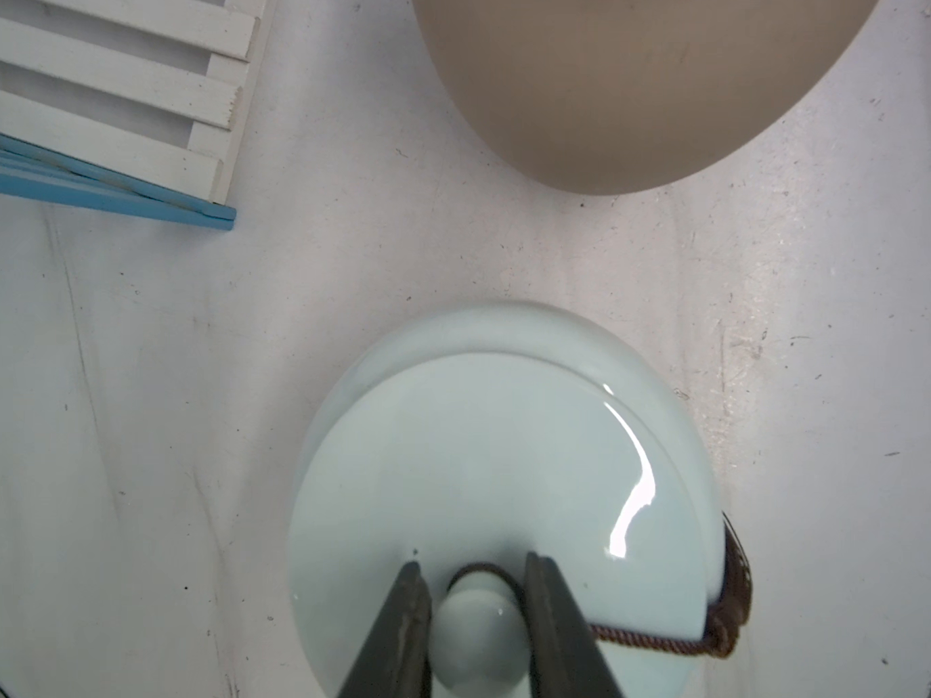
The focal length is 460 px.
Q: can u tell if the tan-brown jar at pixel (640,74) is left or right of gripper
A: Right.
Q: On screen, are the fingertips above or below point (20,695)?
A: Above.
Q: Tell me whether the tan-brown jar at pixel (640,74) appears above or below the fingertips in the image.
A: Above.
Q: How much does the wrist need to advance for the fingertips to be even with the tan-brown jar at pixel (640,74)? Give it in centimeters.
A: 4.6cm.
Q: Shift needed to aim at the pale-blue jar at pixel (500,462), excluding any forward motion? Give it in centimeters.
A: 0.6cm to the right and 2.3cm up.
